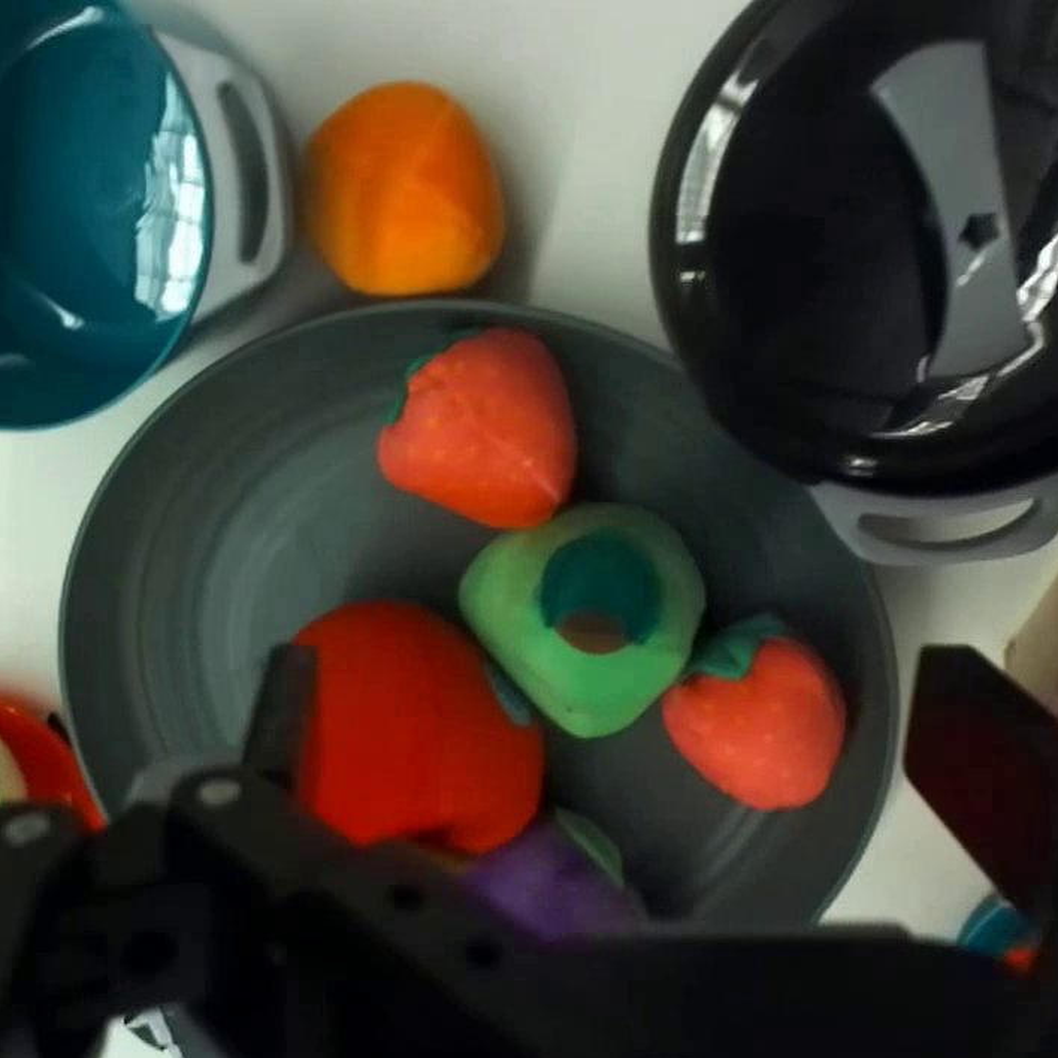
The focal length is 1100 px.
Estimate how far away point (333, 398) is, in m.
0.33
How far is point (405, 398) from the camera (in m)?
0.29
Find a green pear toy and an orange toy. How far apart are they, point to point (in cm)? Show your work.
Green pear toy: pixel (582, 620), depth ~ 25.4 cm
Orange toy: pixel (407, 189), depth ~ 27.2 cm
Difference across the image ~ 11.3 cm
Depth difference = 27.2 - 25.4 = 1.8 cm
Distance = sqrt(difference across the image**2 + depth difference**2) = sqrt(11.3**2 + 1.8**2) = 11.4 cm
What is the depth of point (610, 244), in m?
0.31
